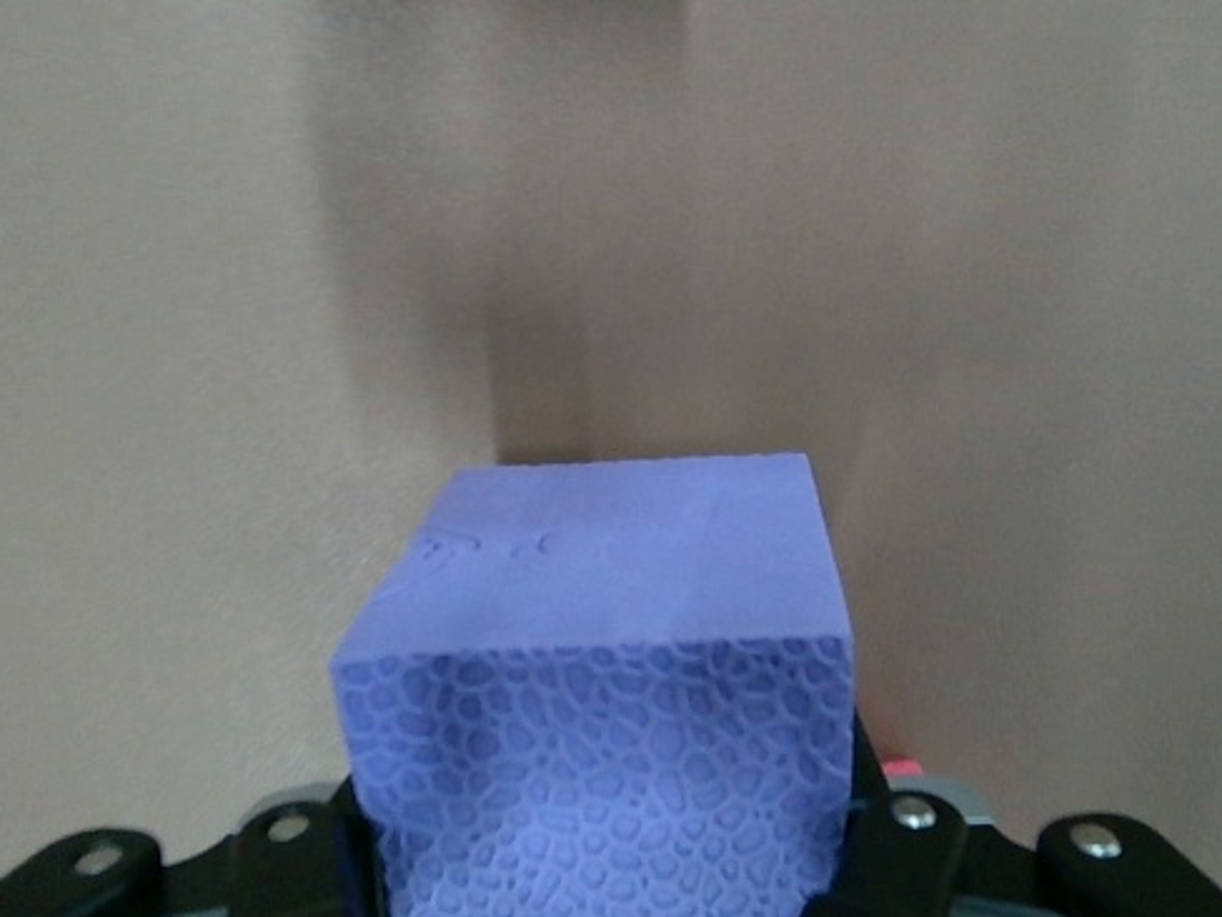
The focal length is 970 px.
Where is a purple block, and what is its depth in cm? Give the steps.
Position in the image: (597, 687)
Edge pixels: (341, 710), (850, 710)
Size in pixels = 850 - 341 = 509 px
Physical size ≈ 5.8 cm
Depth = focal length * physical size / size in pixels = 970 * 5.8 / 509 = 11.1 cm
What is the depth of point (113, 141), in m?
0.164
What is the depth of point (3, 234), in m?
0.165
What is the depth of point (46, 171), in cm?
16.4
